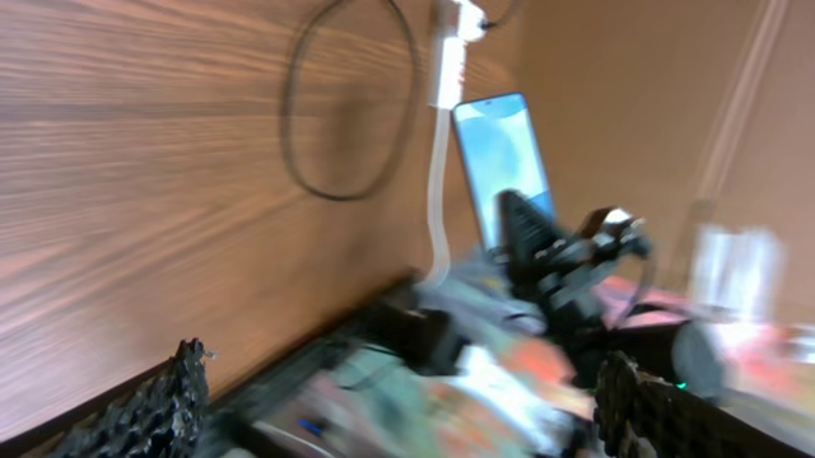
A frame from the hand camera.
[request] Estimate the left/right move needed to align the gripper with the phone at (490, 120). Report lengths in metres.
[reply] 0.079 m right, more or less.
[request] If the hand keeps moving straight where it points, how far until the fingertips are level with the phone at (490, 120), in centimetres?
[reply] Close to 33.6 cm.
